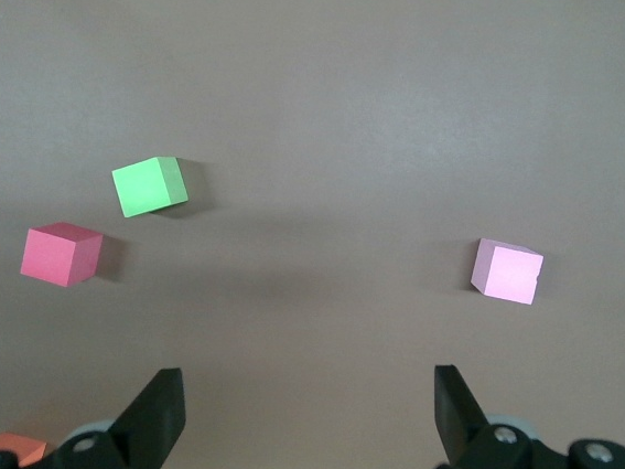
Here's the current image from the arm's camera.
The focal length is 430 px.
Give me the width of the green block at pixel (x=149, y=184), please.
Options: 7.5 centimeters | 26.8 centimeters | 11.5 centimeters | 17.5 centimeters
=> 7.5 centimeters
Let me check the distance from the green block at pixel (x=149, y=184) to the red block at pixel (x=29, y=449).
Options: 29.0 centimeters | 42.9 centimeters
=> 42.9 centimeters
